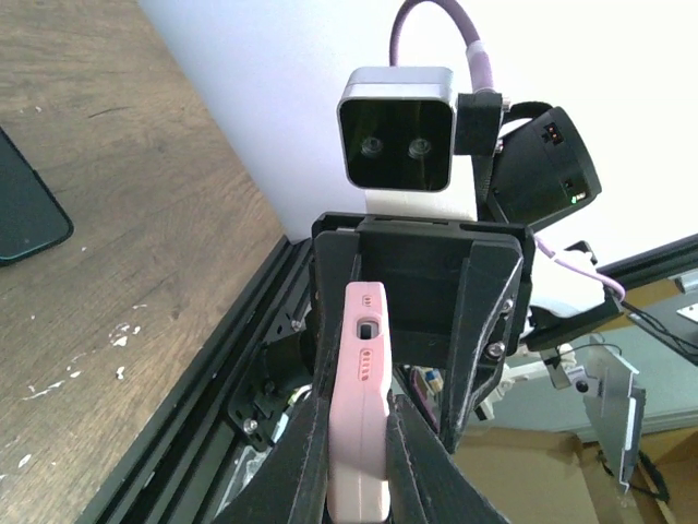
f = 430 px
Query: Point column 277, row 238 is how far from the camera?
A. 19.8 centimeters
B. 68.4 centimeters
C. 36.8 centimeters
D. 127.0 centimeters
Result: B
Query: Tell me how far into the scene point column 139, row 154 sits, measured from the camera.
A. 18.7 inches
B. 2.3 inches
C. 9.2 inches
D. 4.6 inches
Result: A
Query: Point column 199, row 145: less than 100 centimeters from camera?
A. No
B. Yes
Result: B
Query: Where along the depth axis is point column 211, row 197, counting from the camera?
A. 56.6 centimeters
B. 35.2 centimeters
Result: A
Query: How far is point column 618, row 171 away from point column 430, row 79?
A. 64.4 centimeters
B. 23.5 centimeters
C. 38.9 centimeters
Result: A
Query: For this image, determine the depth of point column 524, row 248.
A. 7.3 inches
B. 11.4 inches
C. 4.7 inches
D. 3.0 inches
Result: A
